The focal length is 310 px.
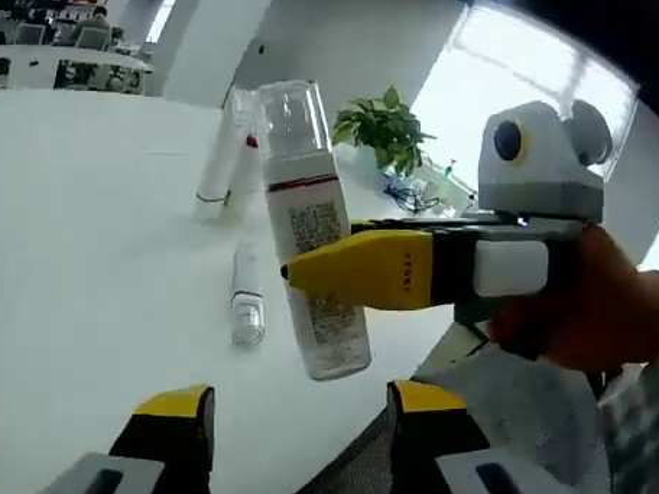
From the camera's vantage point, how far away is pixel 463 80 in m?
2.181

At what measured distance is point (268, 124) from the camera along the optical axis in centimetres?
11.0

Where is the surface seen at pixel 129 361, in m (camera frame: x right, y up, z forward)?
(-0.148, -0.087, 0.181)

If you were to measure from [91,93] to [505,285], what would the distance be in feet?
3.683

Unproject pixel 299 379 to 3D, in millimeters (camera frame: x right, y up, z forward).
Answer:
(-25, -118, 255)

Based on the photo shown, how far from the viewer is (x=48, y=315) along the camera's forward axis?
161mm

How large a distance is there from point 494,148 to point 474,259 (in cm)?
9.4

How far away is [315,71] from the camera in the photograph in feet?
9.168

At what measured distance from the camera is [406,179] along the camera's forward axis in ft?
4.058

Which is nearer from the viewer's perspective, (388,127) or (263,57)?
(388,127)

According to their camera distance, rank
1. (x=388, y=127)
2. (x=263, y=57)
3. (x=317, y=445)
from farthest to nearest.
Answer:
(x=263, y=57) → (x=388, y=127) → (x=317, y=445)

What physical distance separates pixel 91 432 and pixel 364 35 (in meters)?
3.281

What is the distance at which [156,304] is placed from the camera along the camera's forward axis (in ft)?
0.792

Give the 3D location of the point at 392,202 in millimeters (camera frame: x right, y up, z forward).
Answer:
(222, 153, 1047)

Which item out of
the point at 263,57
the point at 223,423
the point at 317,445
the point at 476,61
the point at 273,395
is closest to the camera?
the point at 223,423

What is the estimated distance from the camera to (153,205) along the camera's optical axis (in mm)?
362

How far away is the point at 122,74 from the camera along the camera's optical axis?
3.158 meters

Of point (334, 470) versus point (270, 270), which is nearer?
point (334, 470)

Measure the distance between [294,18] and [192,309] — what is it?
12.169ft

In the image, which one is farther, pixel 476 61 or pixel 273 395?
pixel 476 61

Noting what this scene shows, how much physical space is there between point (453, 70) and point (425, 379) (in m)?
2.727

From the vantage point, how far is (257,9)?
2193mm

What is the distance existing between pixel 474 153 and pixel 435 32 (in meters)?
1.201
